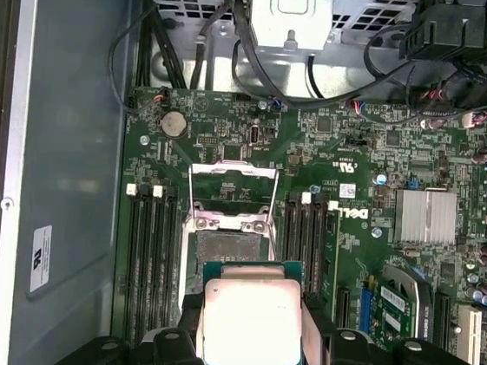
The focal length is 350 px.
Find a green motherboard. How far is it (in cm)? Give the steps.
Location: (343, 166)
Edges: (118, 214), (484, 231)
Apparent size = √((484 - 118)² + (231 - 214)²) = 366 px
Real size ≈ 30.2 cm
Depth = focal length × real size / apparent size = 350 × 30.2 / 366 = 28.9 cm
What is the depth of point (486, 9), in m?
0.212
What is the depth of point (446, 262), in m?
0.282
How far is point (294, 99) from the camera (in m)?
0.287
